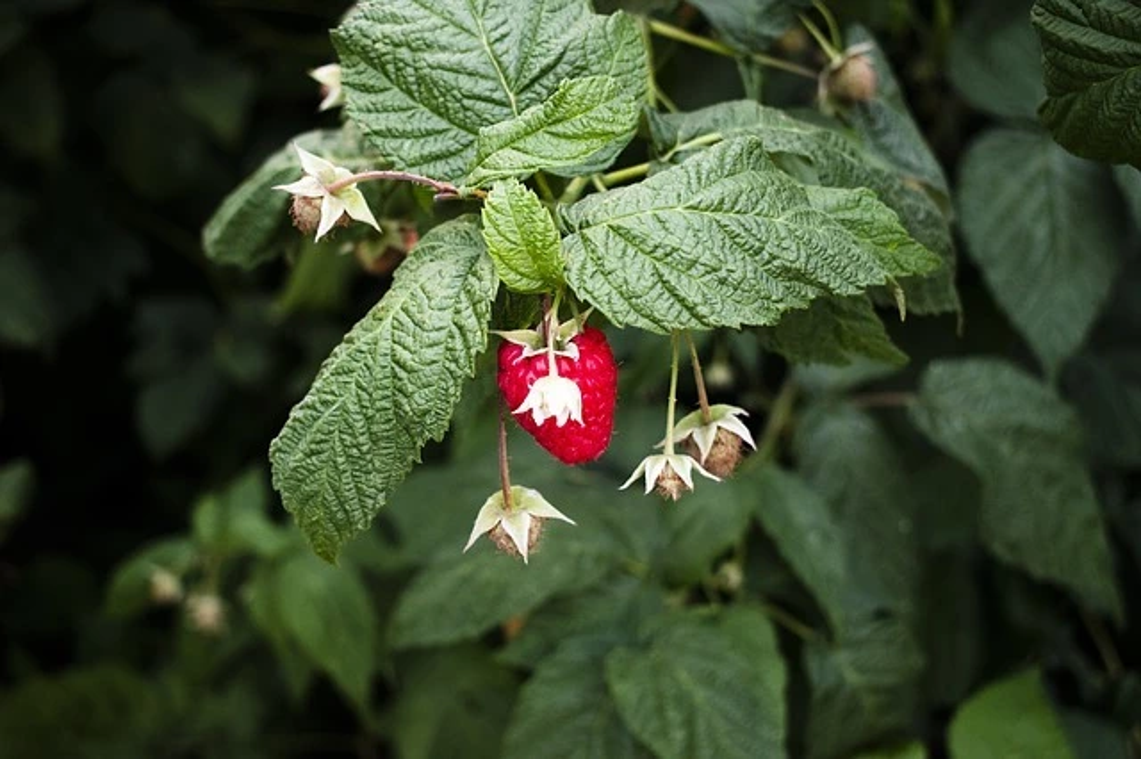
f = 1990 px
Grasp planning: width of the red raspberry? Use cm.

Just about 1.8 centimetres.

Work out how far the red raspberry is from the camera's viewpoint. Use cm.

Approximately 32.3 centimetres.

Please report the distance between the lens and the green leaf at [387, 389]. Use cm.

32.3 centimetres or so.

